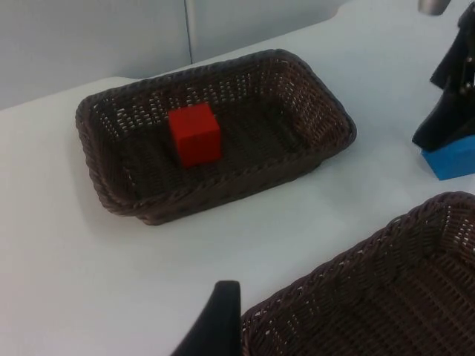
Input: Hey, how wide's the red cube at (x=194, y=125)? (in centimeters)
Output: 5.2 centimeters wide.
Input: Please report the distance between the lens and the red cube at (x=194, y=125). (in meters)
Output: About 0.514 meters.
